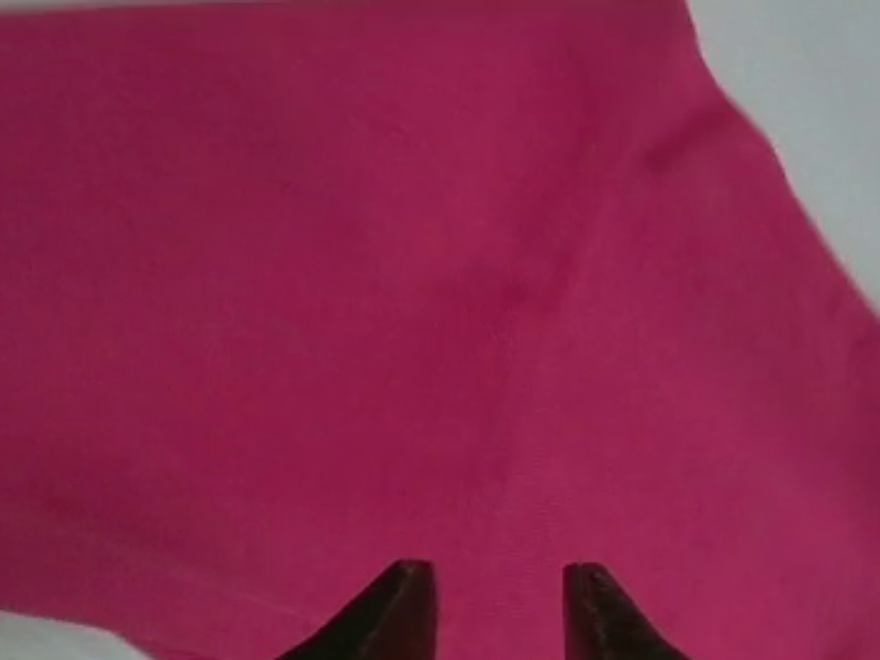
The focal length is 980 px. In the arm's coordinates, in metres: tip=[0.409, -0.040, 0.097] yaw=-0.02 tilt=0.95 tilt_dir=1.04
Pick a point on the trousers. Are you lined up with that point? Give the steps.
Trousers: at (226, 233)
Spot straight below the gripper: (299, 517)
Offset right in the picture ≈ -0.014 m
Offset up in the picture ≈ 0.061 m
Picture right, in the arm's axes = (cos(yaw), sin(yaw)) = (cos(-0.02), sin(-0.02)) = (1.000, -0.020)
Picture up, in the arm's axes = (-sin(yaw), cos(yaw)) = (0.020, 1.000)
Move = offset right · picture right + offset up · picture up = -0.014 · (1.000, -0.020) + 0.061 · (0.020, 1.000) = (-0.013, 0.061) m
Target = tip + move = (0.409, -0.040) + (-0.013, 0.061) = (0.396, 0.021) m
Length of the move = √((-0.013)² + 0.061²) = 0.062 m
Lined up (within 0.02 m)? 0.062 ≥ 0.02, so no
